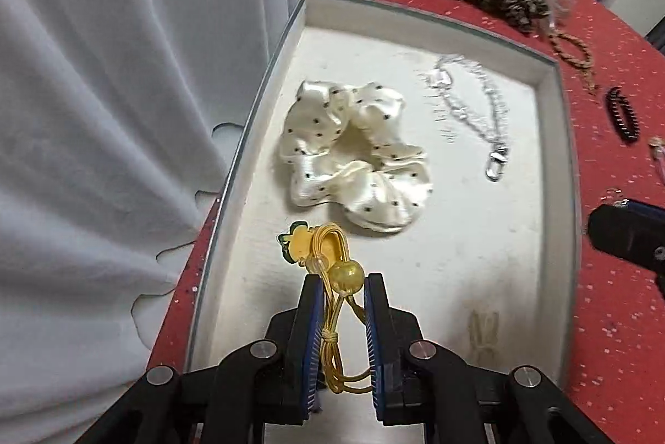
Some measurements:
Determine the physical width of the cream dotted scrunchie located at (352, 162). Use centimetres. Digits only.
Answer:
9.1
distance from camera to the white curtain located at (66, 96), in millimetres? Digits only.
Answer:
230
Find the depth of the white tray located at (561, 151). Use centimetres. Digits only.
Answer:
20.6
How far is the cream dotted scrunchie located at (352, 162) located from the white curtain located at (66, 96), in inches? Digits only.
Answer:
11.0
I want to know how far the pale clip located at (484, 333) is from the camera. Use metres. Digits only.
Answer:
0.186
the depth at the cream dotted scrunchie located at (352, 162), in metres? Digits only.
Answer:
0.187
